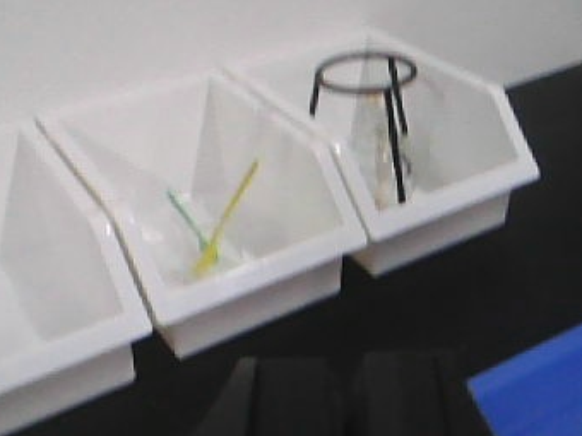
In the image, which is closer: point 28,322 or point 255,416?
point 255,416

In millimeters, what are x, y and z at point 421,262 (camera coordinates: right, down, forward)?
(102, 35, 649)

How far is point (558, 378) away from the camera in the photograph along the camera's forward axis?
50.4 cm

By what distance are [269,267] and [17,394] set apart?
0.170 m

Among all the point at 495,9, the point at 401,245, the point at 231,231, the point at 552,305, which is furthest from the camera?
the point at 495,9

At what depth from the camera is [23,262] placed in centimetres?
69.0

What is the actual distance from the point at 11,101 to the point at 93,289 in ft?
0.611

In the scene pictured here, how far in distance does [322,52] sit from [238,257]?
21.8 cm

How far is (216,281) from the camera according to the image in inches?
21.43

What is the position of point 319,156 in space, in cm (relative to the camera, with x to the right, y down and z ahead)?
(2.0, -4.3, 58.9)

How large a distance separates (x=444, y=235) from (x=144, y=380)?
9.80 inches

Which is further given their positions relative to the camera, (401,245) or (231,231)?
(231,231)

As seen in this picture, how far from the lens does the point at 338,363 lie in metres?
0.561

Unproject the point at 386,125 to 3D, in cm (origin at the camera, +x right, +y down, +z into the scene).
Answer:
(7.4, -7.2, 65.5)

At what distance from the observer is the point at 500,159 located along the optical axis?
2.155 feet

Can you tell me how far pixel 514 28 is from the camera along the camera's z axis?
89.1cm

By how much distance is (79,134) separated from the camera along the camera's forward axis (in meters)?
0.688

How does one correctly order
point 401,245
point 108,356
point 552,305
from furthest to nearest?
point 401,245, point 552,305, point 108,356

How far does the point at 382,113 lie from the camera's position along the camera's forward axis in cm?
65.3

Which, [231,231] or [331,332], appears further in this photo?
[231,231]

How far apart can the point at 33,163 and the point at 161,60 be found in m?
0.140

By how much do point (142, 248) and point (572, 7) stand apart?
61.0 centimetres

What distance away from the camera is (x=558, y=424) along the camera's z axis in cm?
49.3
